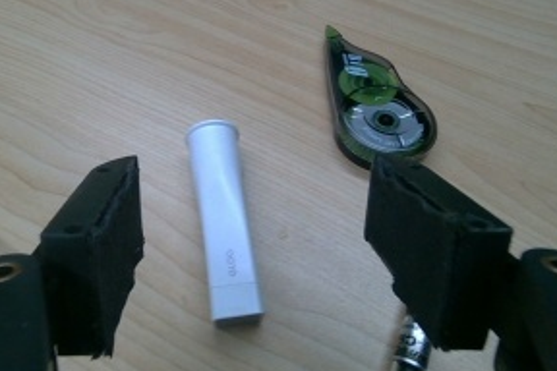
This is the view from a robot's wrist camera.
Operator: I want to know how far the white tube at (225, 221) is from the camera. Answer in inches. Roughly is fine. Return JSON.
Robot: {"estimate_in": 7}
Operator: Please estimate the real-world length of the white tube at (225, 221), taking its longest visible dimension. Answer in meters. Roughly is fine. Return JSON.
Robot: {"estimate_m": 0.09}
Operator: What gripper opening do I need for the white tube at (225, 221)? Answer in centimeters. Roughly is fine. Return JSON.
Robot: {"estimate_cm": 2}
